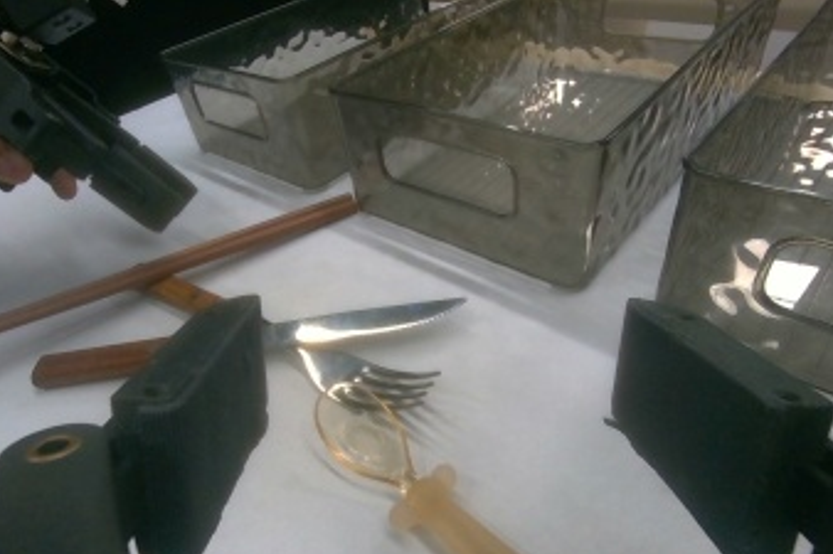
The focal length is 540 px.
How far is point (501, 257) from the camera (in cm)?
27.0
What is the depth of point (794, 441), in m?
0.061
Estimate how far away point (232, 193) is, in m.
0.375
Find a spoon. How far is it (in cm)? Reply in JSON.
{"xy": [361, 434], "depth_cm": 21.1}
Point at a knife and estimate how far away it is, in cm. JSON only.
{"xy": [99, 363], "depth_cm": 24.6}
